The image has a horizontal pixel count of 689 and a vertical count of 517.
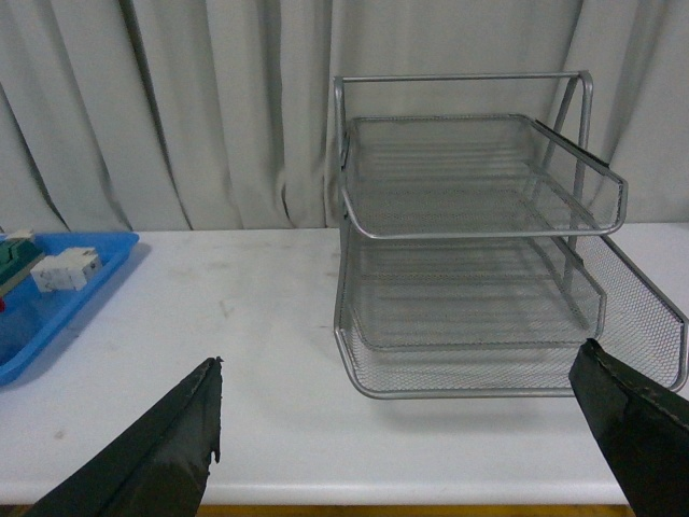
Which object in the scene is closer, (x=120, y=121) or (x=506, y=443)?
(x=506, y=443)

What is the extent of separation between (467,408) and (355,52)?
481mm

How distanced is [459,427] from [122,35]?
0.64 m

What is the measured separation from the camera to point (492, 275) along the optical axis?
1.984 feet

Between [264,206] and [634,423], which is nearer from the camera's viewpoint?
[634,423]

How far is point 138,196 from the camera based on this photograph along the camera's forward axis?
72.1 cm

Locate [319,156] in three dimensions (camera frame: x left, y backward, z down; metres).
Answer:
(0.040, -0.664, -0.166)

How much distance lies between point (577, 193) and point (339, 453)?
1.253 feet

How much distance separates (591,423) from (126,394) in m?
0.46

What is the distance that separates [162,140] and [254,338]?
0.37 metres

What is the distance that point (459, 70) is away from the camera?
0.61 m

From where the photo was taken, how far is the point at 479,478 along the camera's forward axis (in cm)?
35.3

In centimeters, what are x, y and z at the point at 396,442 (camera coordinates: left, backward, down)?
(-4.7, -38.6, 16.1)

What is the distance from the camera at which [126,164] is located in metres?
0.68

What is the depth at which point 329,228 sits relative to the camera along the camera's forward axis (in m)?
0.76

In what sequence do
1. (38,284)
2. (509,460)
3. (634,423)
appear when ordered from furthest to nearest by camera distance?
(38,284)
(509,460)
(634,423)

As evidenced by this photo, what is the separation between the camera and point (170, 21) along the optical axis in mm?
566

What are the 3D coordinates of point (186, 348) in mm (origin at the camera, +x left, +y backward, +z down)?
(187, -504, 100)

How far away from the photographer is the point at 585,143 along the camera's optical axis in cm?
49.4

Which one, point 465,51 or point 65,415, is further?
point 465,51

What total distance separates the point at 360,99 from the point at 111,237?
1.490 feet

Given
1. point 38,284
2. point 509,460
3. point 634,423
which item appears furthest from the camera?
point 38,284

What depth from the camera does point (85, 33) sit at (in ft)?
1.87
